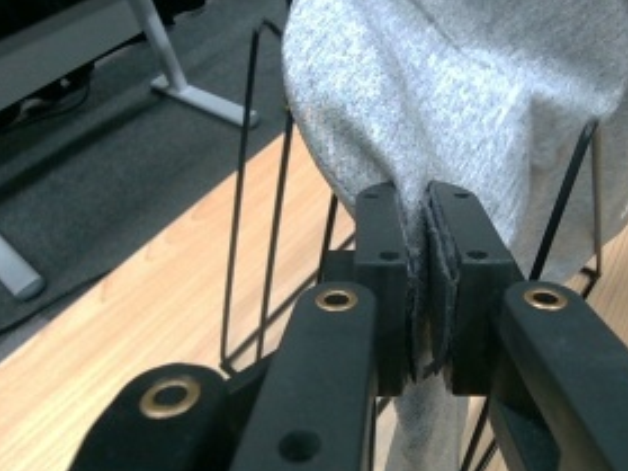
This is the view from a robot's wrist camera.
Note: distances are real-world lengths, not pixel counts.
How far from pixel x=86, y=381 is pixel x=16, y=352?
about 0.061 m

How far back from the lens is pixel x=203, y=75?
about 1.897 m

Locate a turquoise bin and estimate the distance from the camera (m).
I can't see the turquoise bin here.

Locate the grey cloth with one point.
x=487, y=86

